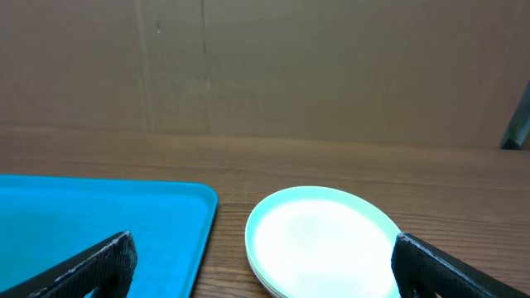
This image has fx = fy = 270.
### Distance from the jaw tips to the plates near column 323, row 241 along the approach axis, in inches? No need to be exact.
7 in

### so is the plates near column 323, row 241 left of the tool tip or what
Nope

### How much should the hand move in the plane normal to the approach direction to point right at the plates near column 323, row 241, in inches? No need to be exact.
3 in right, then 7 in down

